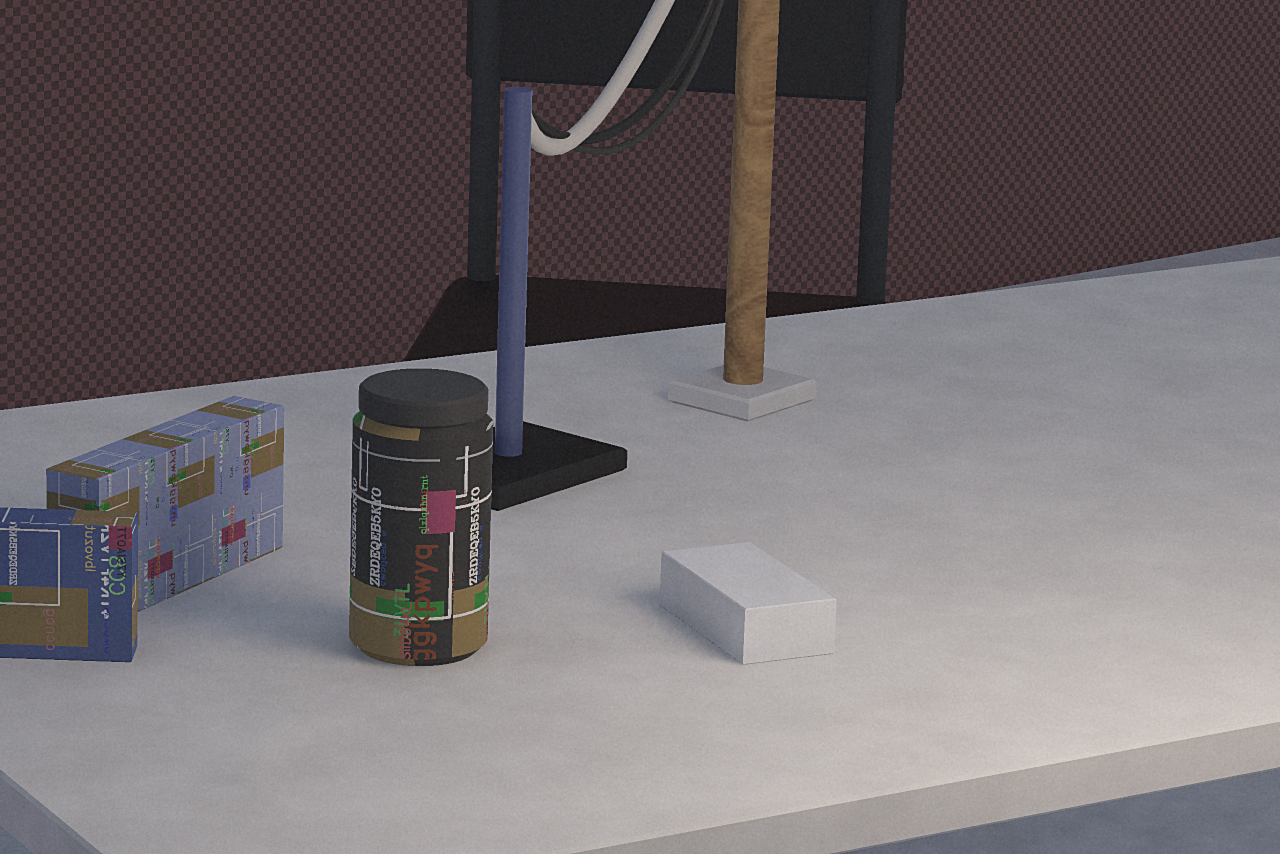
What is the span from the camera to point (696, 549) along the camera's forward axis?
249.1cm

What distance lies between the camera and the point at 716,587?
7.962 ft

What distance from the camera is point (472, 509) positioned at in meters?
2.37

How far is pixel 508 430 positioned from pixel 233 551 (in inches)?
9.68

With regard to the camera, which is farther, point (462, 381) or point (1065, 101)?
point (1065, 101)

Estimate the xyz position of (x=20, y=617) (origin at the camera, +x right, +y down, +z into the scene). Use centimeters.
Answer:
(-33.0, 10.1, 236.5)

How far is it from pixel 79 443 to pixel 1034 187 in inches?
141.32

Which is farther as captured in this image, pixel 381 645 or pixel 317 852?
pixel 381 645

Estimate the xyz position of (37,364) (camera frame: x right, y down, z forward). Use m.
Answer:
(-0.710, -0.074, 5.233)

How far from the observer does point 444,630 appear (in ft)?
7.79

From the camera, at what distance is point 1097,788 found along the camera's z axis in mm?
2298

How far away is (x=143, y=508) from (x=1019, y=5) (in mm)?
3810

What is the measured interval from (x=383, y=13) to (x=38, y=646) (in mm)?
3122

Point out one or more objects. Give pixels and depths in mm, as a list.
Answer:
- box (188,492): 2475 mm

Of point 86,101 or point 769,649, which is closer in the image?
point 769,649

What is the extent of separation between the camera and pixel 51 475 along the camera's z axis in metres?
2.41

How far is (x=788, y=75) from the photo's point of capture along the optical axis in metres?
4.24

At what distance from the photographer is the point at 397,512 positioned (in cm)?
235.4
